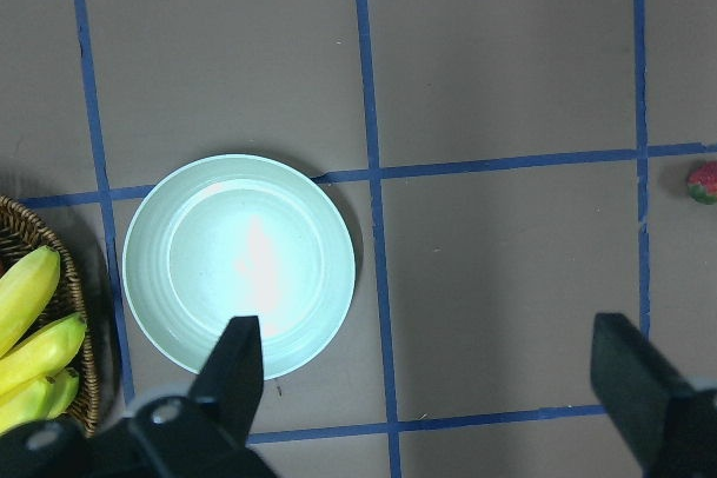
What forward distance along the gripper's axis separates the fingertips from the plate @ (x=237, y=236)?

31.6 centimeters

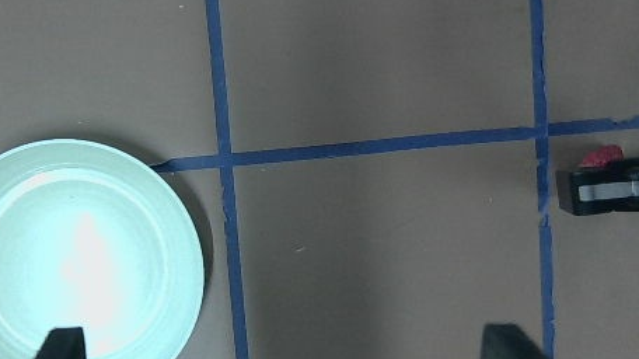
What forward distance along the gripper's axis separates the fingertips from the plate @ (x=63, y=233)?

32.0 centimeters

